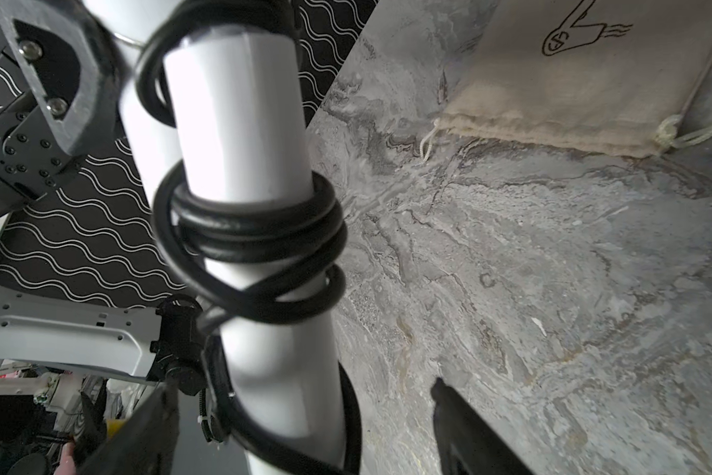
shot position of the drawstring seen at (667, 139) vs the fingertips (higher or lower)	higher
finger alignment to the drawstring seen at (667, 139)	238 mm right, 23 mm up
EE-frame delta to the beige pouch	260 mm right, 92 mm up, 272 mm forward
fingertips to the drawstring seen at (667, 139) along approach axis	165 mm
